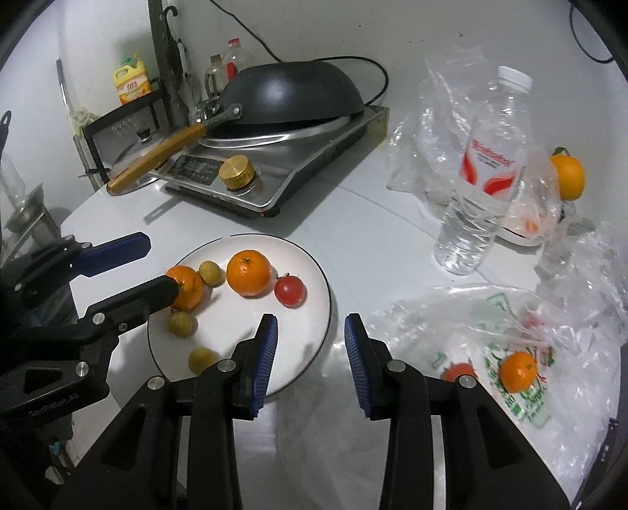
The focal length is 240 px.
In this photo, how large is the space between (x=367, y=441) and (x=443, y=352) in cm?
10.3

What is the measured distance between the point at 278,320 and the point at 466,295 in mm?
172

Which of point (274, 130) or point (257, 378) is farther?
point (274, 130)

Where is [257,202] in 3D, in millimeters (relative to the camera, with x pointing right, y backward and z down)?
(-56, -246, -57)

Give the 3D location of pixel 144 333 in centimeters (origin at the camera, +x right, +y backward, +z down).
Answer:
(-18.6, -21.4, 8.6)

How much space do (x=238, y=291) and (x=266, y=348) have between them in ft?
0.446

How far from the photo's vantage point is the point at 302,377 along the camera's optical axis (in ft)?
0.602

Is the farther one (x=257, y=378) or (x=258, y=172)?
(x=258, y=172)

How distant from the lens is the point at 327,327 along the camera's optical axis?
0.182 metres

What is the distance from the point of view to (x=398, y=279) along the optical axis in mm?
249

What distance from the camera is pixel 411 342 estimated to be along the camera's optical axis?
0.181 metres

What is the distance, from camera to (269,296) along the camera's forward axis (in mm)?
235

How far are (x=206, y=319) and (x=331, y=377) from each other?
0.434 ft

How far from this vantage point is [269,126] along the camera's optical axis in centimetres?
33.3

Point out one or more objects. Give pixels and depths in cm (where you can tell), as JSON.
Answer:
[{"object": "red fruit", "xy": [459, 370], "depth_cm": 15.5}, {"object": "red tomato", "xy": [290, 290], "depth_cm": 21.3}, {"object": "small round orange tangerine", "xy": [517, 370]}]

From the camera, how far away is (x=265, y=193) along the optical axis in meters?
0.250

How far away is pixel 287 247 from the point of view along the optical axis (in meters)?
0.246

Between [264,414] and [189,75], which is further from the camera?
[189,75]
